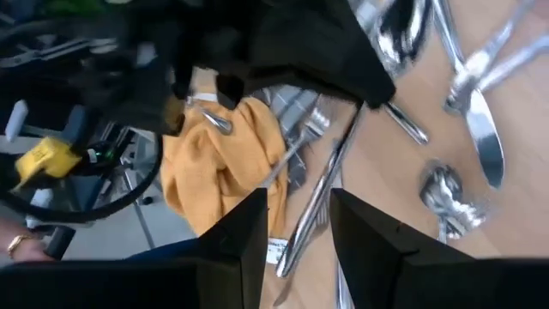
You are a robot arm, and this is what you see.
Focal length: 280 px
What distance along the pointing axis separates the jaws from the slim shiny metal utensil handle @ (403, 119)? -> 19.1 cm more.
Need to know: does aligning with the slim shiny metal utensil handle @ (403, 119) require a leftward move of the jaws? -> No.
